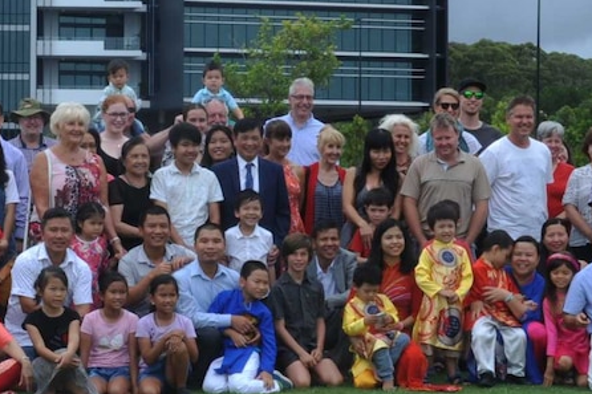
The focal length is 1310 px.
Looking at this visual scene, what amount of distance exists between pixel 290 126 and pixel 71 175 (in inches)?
81.2

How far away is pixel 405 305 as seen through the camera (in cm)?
1096

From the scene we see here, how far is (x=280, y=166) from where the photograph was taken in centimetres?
1127

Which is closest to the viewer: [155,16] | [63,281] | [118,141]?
[63,281]

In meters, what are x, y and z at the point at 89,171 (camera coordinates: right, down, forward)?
(-1.71, -0.21, 10.81)

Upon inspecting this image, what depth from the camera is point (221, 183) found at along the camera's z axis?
11173mm

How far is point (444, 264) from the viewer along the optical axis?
10786 millimetres

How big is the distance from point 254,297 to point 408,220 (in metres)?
1.57

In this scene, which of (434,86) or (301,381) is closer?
(301,381)

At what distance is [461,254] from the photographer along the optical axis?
35.5ft

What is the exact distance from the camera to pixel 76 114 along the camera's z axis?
10.6 metres

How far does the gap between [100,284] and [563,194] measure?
437cm

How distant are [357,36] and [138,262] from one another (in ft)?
219

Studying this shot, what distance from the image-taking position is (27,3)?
72.7 metres

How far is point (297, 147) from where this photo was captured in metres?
12.1

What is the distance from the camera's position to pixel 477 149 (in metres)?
12.0

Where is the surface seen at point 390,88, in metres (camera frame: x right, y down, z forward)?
(5.56, -6.39, 77.37)

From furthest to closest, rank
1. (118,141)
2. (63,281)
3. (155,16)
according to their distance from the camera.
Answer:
(155,16) → (118,141) → (63,281)

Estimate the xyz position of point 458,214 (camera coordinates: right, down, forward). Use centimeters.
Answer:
(133, 14, 1088)

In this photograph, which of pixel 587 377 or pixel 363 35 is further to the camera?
pixel 363 35

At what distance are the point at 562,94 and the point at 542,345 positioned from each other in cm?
6361

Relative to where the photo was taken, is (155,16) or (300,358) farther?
(155,16)

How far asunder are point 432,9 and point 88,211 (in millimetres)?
68620
